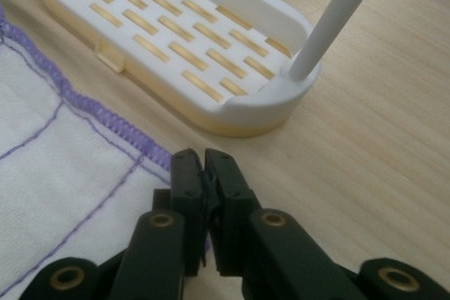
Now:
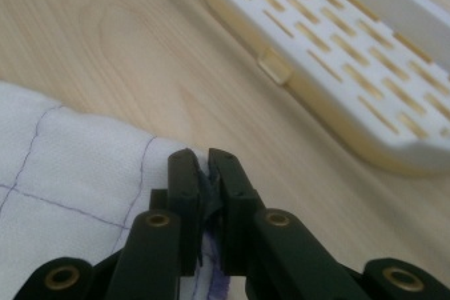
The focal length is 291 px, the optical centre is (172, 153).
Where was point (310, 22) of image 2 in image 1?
[138, 7]
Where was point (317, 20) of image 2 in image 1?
[145, 5]
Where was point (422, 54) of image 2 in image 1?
[242, 21]
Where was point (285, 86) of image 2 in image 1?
[124, 72]
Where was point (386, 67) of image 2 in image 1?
[210, 39]
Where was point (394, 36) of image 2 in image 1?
[217, 9]
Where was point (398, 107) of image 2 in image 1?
[222, 74]
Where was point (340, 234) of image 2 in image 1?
hidden
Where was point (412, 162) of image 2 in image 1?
[234, 123]
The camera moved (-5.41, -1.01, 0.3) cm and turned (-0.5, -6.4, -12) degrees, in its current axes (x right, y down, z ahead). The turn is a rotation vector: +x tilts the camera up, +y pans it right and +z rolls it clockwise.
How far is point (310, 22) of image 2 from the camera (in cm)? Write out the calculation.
Same point in image 1: (138, 7)
Lens distortion: small
With the camera's turn undone = (138, 7) rotated by (0.5, 6.4, 12) degrees = (202, 3)
Disparity in x = 202 - 310 = -108 px
Pixels from centre = 202 - 172 = 30 px
Depth = (focal length × move right - pixels from centre × move ahead) / disparity = (291 × (-5.41) - 30 × 0.3) / (-108) = (-1574.31 - 9) / (-108) = -1583.31 / (-108) = 14.7 cm
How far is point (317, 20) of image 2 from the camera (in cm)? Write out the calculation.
Same point in image 1: (145, 5)
Lens distortion: small
With the camera's turn undone = (145, 5) rotated by (0.5, 6.4, 12) degrees = (209, 3)
Disparity in x = 209 - 317 = -108 px
Pixels from centre = 209 - 172 = 37 px
Depth = (focal length × move right - pixels from centre × move ahead) / disparity = (291 × (-5.41) - 37 × 0.3) / (-108) = (-1574.31 - 11.1) / (-108) = -1585.41 / (-108) = 14.7 cm
